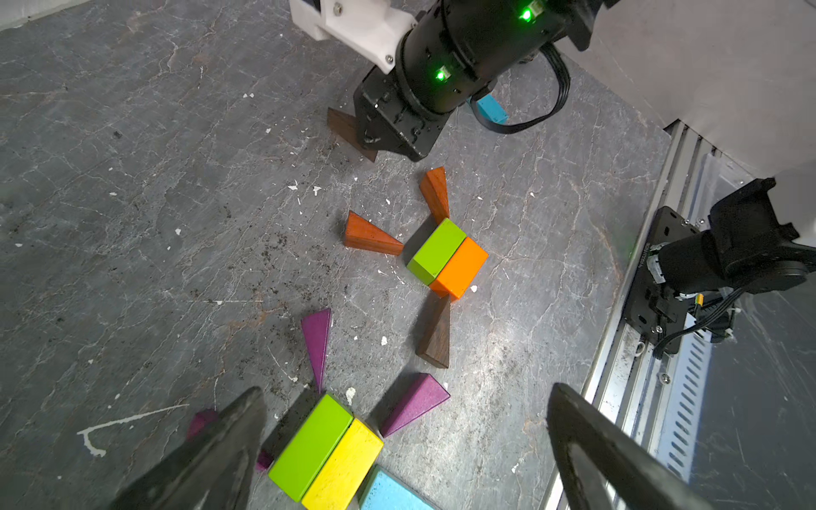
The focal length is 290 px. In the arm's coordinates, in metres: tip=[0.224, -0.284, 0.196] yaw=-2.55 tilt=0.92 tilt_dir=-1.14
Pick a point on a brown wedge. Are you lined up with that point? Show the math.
Brown wedge: pixel (437, 336)
Spot straight below the gripper: (365, 391)
Error right in the image ≈ 0.060 m
Error up in the image ≈ 0.043 m
Image right, in the arm's axes = (cos(yaw), sin(yaw)) = (cos(-2.55), sin(-2.55)) = (-0.830, -0.558)
Image up, in the arm's axes = (-sin(yaw), cos(yaw)) = (0.558, -0.830)
Move = error right · image right + error up · image up = 0.060 · (-0.830, -0.558) + 0.043 · (0.558, -0.830) = (-0.026, -0.069) m
New position = tip + move = (0.224, -0.284) + (-0.026, -0.069) = (0.198, -0.353) m
Length of the move = √((-0.026)² + (-0.069)²) = 0.074 m
Lined up (within 0.02 m)? 0.074 ≥ 0.02, so no
